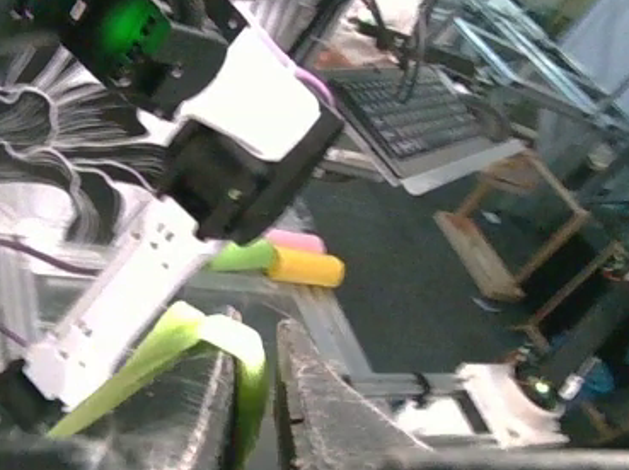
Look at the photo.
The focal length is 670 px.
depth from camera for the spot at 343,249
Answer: The spot at 343,249 sits about 280.9 centimeters away.
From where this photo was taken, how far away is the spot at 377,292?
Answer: It's about 277.3 centimeters away.
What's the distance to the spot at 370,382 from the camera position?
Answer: 102.5 centimeters, roughly.
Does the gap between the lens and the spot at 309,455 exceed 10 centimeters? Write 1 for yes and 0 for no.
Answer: 0
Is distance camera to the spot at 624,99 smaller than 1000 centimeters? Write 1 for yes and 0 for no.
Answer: 1
